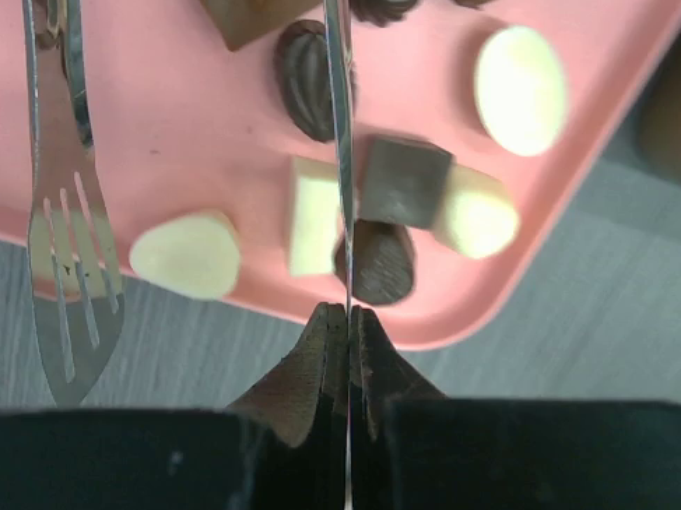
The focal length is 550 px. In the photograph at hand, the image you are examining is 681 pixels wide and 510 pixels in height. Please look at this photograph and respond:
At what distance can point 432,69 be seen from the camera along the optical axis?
17.2 cm

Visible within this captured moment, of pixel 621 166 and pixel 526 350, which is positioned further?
pixel 526 350

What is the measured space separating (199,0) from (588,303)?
0.616 feet

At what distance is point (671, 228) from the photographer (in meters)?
0.215

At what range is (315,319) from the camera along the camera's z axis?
0.424 ft

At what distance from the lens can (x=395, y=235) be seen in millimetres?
186

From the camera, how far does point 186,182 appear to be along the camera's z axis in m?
0.182

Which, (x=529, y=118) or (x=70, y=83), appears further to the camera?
(x=529, y=118)

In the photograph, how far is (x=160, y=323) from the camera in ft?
0.694

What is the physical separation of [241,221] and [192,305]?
4.1 centimetres

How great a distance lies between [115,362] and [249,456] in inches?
8.03

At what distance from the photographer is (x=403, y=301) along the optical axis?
215 millimetres

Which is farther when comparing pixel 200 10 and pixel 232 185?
pixel 232 185

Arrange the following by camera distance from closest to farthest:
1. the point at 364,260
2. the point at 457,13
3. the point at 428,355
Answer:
the point at 457,13 < the point at 364,260 < the point at 428,355

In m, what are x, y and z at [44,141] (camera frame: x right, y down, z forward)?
(-0.073, -0.028, 0.136)

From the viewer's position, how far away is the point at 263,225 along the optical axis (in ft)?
0.632

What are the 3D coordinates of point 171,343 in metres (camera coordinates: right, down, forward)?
(-0.066, 0.034, 0.216)

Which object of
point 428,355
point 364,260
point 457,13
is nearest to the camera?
point 457,13

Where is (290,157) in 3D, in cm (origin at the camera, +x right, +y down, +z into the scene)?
(-1.7, -3.2, 18.1)

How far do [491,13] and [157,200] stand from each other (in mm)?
122

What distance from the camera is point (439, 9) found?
164mm

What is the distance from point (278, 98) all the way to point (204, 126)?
0.025m

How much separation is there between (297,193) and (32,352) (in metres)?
0.126
